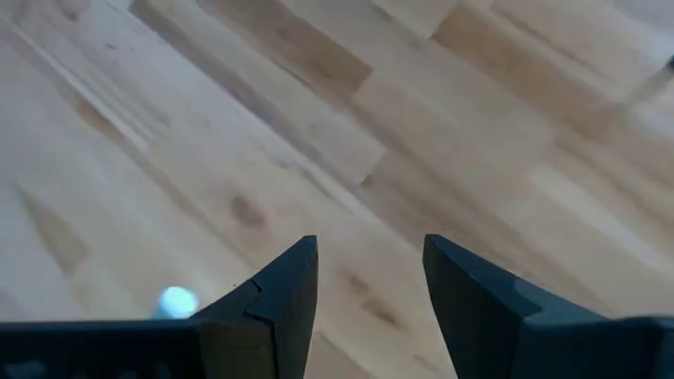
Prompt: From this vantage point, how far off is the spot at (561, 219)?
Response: 23.4 cm.

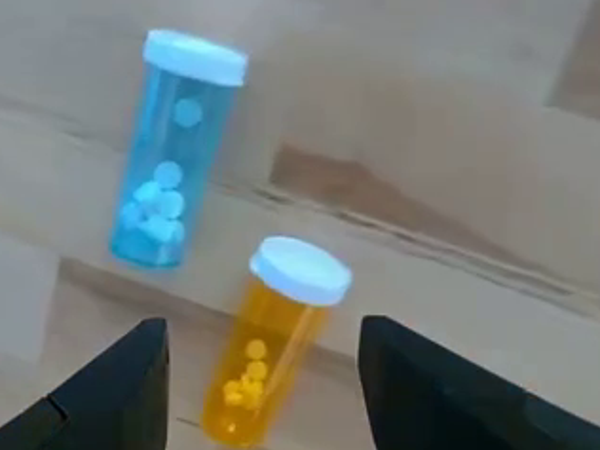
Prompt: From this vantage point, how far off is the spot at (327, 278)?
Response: 17.4 cm.

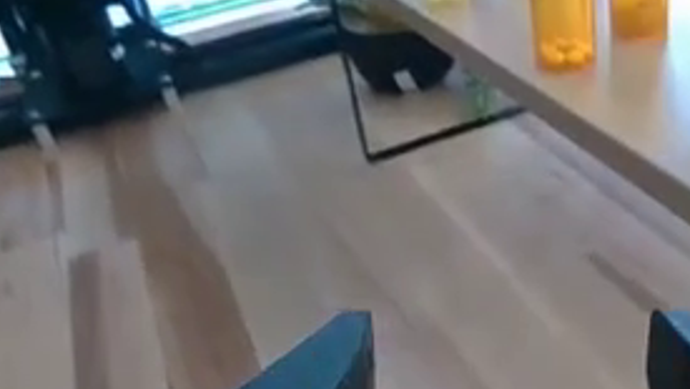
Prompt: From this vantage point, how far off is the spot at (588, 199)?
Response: 47.9 cm.

